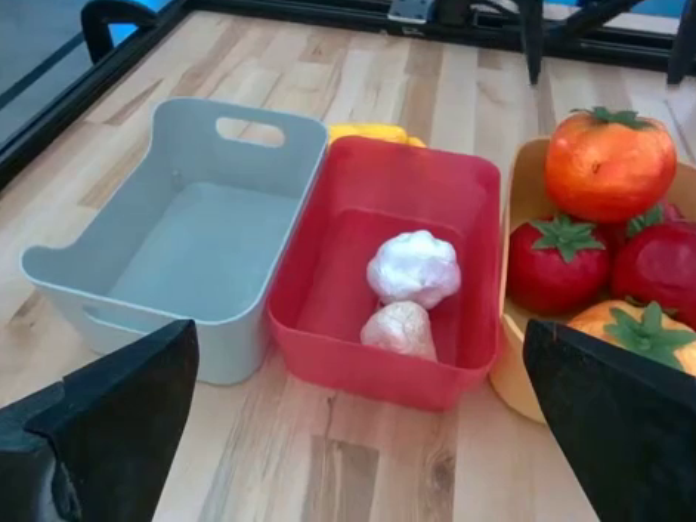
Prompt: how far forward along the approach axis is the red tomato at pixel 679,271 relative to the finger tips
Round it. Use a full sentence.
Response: Moving straight along its axis, the tool tip reaches the level of the red tomato at pixel 679,271 after 6in.

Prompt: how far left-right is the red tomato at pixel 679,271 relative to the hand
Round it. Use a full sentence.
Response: Compared with the fingertips, the red tomato at pixel 679,271 sits off to the side by 8in right.

